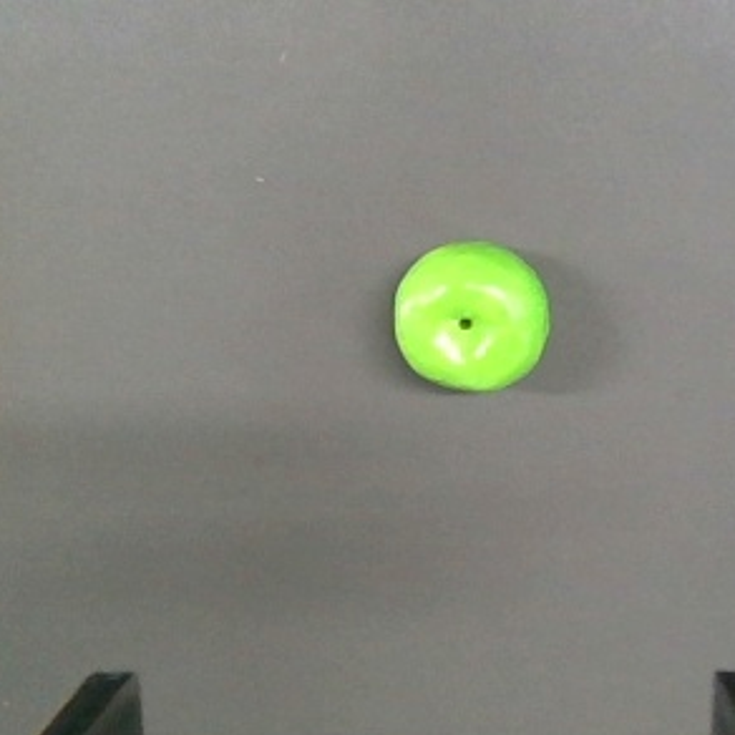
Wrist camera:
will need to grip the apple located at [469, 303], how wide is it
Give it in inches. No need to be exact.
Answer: Around 3 in, I'd say.
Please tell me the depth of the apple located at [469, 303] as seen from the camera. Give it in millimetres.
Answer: About 473 mm from the camera.
